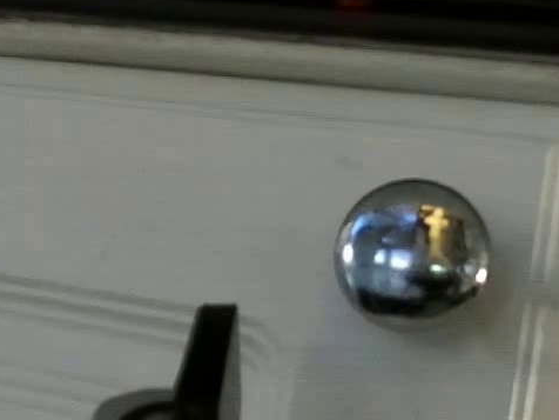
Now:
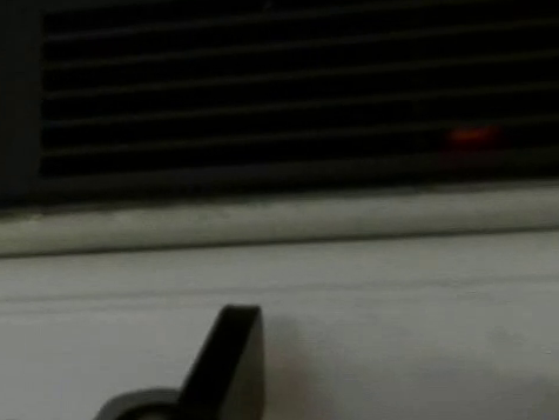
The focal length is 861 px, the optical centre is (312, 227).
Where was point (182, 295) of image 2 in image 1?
[121, 98]
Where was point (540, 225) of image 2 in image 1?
[395, 83]
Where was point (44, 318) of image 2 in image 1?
[17, 99]
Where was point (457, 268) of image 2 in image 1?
[325, 106]
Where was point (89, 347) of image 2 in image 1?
[46, 125]
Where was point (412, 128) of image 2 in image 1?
out of view
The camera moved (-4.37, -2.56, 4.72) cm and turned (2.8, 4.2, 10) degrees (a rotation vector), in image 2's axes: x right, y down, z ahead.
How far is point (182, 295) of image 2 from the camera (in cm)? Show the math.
Match in image 1: (121, 98)
Lens distortion: small
Without the rotation = (121, 98) rotated by (-2.8, -4.2, -10) degrees = (39, 179)
Shift in x = 39 - 182 = -143 px
Pixels from centre = 39 - 312 = -273 px
Depth = (focal length × move right - pixels from centre × move ahead) / shift = (861 × (-4.37) - (-273) × 4.72) / (-143) = (-3762.57 - (-1288.56)) / (-143) = -2474.01 / (-143) = 17.3 cm
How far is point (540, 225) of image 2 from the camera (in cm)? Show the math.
Match in image 1: (395, 83)
Lens distortion: small
Without the rotation = (395, 83) rotated by (-2.8, -4.2, -10) degrees = (309, 120)
Shift in x = 309 - 540 = -231 px
Pixels from centre = 309 - 312 = -3 px
Depth = (focal length × move right - pixels from centre × move ahead) / shift = (861 × (-4.37) - (-3) × 4.72) / (-231) = (-3762.57 - (-14.16)) / (-231) = -3748.41 / (-231) = 16.2 cm
